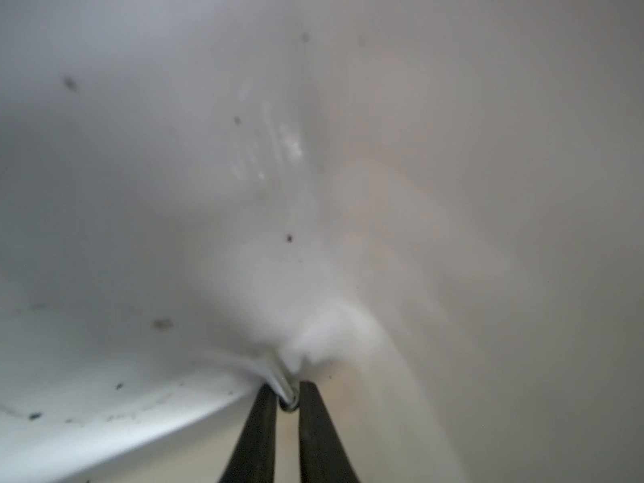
Depth estimate for the surface at column 4, row 137, please. Answer in centimeters. Number only.
=> 3.3
From this vantage point, how far off is the surface at column 253, row 434, in centimeters? Number only.
=> 6.6
Which one's further back, the surface at column 124, row 422 or the surface at column 24, row 255?
=> surface at column 124, row 422
depth of the surface at column 13, row 237
Answer in centimeters. Number only.
=> 3.6
please estimate depth for the surface at column 129, row 430
Answer in centimeters. Number only.
=> 7.3
What distance separates the surface at column 92, row 33 from the camera, in centimeters? Number only.
=> 3.4
Tell me how far it is between the surface at column 92, row 33 and the surface at column 24, row 255. Answer in centimeters. Number only.
=> 3.3
